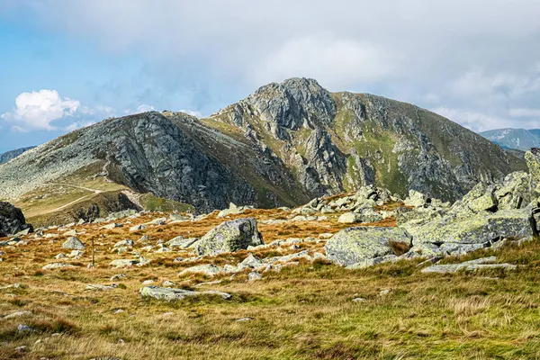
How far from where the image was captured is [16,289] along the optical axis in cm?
2209

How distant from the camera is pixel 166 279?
85.4ft

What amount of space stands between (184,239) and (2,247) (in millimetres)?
30432

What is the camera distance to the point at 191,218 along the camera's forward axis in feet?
261

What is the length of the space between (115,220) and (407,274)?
74176mm

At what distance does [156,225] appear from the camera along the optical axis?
66.1 metres

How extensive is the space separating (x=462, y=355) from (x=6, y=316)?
15.7m

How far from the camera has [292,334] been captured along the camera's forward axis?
36.2 ft

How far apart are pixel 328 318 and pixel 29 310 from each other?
12.6 m

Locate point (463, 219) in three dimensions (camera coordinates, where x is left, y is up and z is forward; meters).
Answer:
(-12.95, -2.63, 23.53)

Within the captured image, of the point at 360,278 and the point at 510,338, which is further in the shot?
the point at 360,278

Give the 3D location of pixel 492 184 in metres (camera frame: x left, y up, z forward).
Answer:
(-28.03, -0.62, 44.12)

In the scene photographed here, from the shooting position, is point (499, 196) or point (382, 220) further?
point (382, 220)

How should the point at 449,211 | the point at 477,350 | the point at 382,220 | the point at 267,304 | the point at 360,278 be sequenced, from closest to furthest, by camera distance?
the point at 477,350 < the point at 267,304 < the point at 360,278 < the point at 449,211 < the point at 382,220

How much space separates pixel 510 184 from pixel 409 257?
19449 mm

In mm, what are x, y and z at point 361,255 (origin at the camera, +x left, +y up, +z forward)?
(-6065, -4989, 23281)

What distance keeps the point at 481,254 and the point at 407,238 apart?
588cm

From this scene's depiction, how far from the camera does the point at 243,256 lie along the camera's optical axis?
34250 mm

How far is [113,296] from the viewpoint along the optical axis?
20.1 m

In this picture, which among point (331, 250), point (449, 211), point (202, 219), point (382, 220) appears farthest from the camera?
point (202, 219)

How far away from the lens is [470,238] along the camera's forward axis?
71.1ft

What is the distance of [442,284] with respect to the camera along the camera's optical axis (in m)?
14.9

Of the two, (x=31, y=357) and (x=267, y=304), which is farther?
(x=267, y=304)
